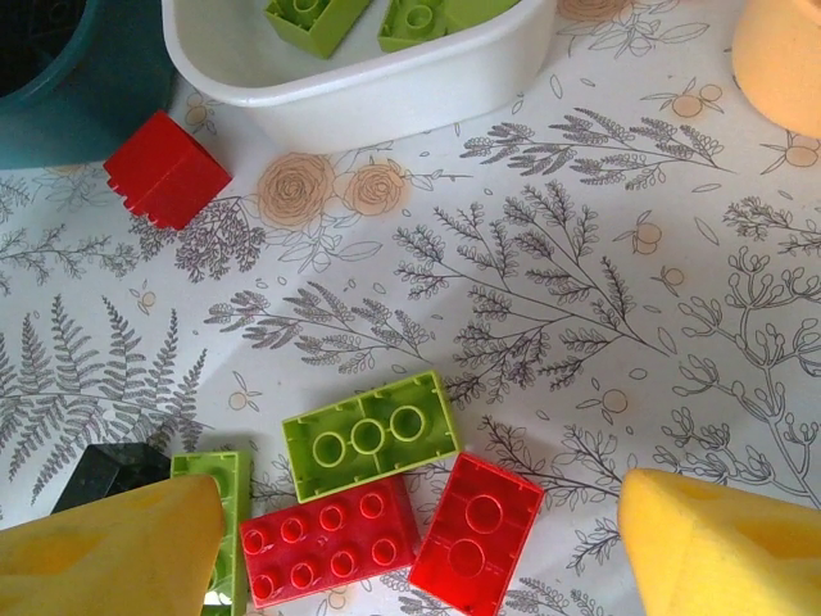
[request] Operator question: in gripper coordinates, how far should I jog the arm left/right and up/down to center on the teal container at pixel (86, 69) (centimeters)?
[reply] The sideways and vertical offset from the gripper's axis to the teal container at pixel (86, 69) is 14.1 centimeters to the left and 7.4 centimeters up.
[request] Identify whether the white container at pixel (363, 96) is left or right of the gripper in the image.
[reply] Left, no doubt.
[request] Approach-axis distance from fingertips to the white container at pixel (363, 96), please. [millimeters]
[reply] 132 millimeters ahead.
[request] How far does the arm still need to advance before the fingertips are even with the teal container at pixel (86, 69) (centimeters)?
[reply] Approximately 16.9 centimeters.
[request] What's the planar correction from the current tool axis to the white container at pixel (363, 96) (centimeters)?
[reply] Move the gripper 1.9 centimeters to the left and 6.4 centimeters up.
